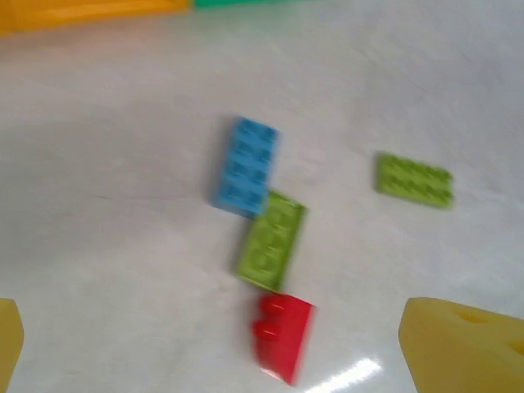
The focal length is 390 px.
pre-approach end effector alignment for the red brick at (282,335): Right: 4.3 cm; down: 11.3 cm
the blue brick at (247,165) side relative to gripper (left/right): Right
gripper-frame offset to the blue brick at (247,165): Right: 2.7 cm; down: 4.1 cm; forward: 17.3 cm
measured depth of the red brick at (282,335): 22.8 cm
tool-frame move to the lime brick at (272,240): Right: 4.4 cm; down: 8.6 cm; forward: 15.0 cm
